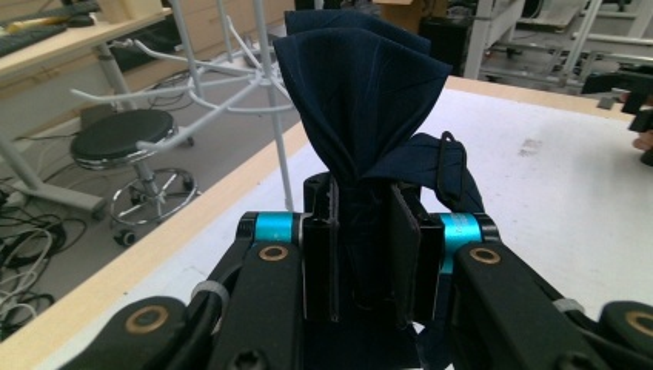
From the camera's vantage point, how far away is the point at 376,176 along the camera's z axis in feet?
0.282

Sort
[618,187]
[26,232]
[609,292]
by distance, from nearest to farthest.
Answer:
[609,292] < [618,187] < [26,232]

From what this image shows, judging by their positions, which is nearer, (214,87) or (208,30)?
(214,87)

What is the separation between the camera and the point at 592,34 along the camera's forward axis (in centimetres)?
241.7

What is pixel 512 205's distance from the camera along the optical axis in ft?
1.281

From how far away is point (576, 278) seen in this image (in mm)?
313

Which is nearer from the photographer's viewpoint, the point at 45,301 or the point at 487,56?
the point at 45,301

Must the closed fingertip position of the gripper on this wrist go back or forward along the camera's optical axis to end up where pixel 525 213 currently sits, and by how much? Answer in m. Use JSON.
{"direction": "forward", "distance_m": 0.267}

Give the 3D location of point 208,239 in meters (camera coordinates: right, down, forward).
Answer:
(-0.135, 0.063, 0.383)

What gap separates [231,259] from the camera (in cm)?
7.4

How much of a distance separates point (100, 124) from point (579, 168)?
128.3cm

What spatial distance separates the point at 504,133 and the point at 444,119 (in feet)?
0.305

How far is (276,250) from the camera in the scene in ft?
0.232

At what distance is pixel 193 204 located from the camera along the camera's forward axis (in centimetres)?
46.3

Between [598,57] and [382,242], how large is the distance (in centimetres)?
276.8

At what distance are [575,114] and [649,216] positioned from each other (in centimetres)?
23.2

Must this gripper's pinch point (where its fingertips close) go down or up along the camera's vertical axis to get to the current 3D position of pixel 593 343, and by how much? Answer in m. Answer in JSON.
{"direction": "down", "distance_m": 0.018}

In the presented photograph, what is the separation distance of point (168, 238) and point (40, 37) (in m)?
1.200

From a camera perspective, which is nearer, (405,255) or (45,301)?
(405,255)

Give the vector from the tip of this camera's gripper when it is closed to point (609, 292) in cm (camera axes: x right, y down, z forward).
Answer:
(24.6, 9.0, 18.7)

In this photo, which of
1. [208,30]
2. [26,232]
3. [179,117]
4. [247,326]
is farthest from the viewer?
[208,30]

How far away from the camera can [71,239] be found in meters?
1.322

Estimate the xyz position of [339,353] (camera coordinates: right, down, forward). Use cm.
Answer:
(0.3, 4.6, 9.0)

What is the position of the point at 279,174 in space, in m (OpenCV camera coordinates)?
(-0.066, -0.014, 0.466)

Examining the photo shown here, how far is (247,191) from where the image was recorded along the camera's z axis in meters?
0.466

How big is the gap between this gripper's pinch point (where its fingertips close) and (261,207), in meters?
0.317
